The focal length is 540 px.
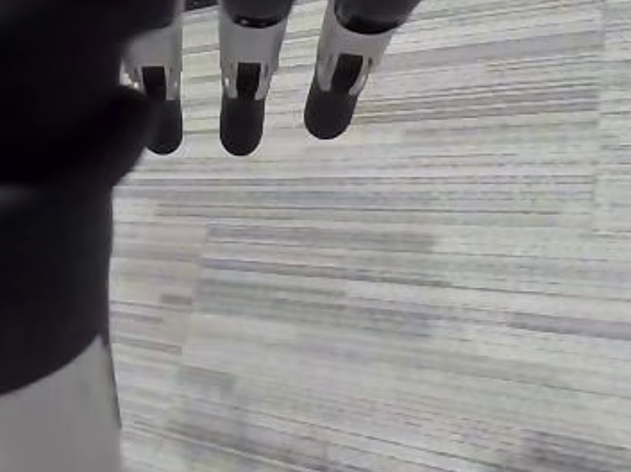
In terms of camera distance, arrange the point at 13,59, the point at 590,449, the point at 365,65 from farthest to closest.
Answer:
the point at 590,449 > the point at 365,65 > the point at 13,59

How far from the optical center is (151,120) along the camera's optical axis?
66 mm

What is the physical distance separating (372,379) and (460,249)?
178 millimetres

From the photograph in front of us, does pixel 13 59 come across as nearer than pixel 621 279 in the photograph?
Yes

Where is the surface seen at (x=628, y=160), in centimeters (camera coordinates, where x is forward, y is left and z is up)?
(63.0, -31.5, 7.7)

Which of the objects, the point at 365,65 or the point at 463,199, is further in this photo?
the point at 463,199

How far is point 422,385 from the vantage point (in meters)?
0.614

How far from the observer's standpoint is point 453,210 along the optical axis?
670mm

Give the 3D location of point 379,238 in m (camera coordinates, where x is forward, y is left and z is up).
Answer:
(0.686, -0.076, -0.004)

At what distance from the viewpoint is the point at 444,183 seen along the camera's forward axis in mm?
684

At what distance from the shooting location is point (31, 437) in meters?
0.057

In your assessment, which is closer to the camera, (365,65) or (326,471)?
(365,65)

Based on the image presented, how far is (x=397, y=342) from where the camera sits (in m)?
0.638

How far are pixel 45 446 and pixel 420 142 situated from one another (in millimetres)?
688

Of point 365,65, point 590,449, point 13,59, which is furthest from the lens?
point 590,449

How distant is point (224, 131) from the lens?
189 millimetres

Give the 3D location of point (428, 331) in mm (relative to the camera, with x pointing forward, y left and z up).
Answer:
(632, -123, -108)

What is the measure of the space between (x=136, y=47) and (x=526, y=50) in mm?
686

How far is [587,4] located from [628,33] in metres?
0.059

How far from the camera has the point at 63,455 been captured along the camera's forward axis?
0.061 metres

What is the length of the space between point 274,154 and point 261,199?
0.070 m

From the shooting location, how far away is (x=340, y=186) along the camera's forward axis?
28.76 inches

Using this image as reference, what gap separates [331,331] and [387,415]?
114mm
